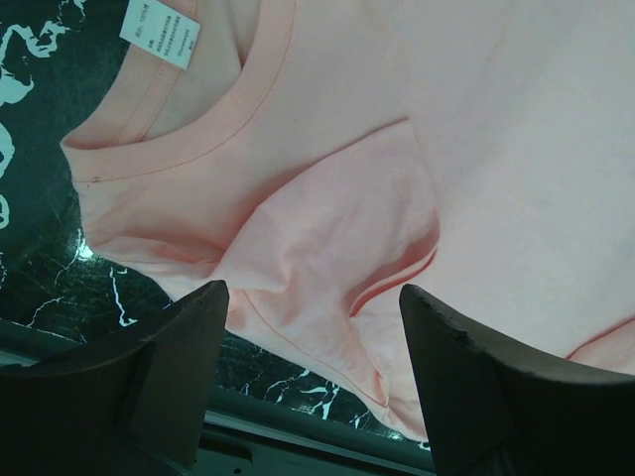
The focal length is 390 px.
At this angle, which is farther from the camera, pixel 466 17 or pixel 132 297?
pixel 132 297

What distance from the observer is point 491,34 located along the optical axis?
248 millimetres

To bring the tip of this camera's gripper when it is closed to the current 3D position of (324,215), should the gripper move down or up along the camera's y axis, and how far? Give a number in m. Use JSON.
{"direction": "up", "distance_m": 0.037}

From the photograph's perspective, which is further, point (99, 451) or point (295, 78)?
point (295, 78)

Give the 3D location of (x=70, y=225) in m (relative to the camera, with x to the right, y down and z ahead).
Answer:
(-0.155, -0.010, 0.239)

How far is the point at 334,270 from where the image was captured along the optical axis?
276 millimetres

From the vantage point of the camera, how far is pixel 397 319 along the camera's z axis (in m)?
0.299

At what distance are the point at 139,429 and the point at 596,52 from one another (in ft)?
1.126

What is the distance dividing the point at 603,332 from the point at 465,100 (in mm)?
277

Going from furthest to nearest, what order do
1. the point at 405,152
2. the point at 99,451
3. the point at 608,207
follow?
the point at 608,207, the point at 405,152, the point at 99,451

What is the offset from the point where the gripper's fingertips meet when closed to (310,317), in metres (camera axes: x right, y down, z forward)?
(-0.005, 0.036, 0.130)

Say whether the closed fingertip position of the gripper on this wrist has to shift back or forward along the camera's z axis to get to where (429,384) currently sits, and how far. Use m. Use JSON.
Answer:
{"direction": "back", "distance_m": 0.036}

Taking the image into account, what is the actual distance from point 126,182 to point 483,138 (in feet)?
0.780

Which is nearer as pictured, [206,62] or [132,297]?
[206,62]

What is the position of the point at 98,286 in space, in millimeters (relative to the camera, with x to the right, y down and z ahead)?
(-147, 30, 256)

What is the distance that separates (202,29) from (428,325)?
0.663ft

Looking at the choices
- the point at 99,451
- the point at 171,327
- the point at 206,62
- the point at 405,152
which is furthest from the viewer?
the point at 405,152

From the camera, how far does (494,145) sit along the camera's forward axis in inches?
10.86

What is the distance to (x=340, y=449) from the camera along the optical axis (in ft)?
1.179

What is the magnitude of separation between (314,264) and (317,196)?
0.153ft

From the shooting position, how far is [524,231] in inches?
12.12

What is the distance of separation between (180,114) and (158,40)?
40mm

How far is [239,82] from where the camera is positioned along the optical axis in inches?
8.90

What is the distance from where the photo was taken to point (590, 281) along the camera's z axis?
34.1cm

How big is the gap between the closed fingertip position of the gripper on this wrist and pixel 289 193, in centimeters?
11.6

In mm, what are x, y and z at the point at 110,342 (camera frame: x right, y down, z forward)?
(-47, 23, 86)

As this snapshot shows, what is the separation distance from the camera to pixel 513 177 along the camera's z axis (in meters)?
0.288
